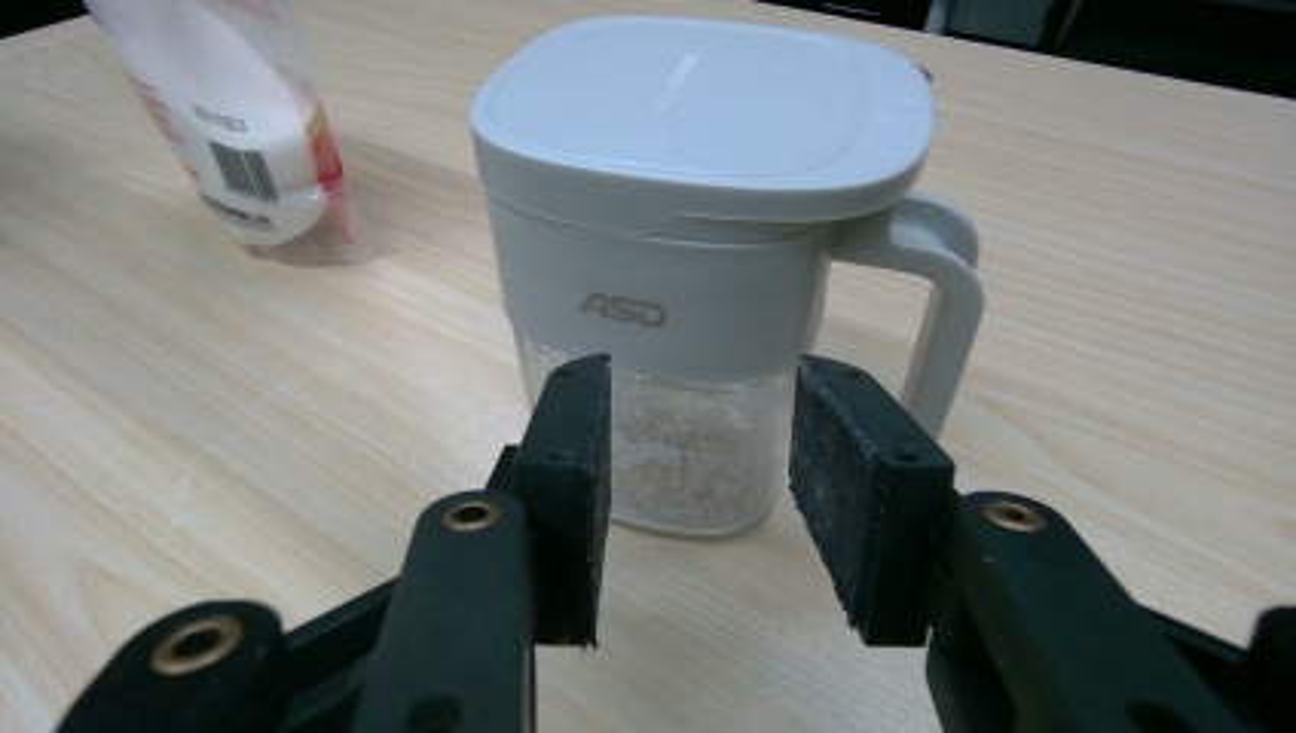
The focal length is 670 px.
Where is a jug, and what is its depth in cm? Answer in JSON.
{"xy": [710, 230], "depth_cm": 11.7}
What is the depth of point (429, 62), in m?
0.431
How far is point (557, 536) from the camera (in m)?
0.074
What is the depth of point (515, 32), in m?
0.468
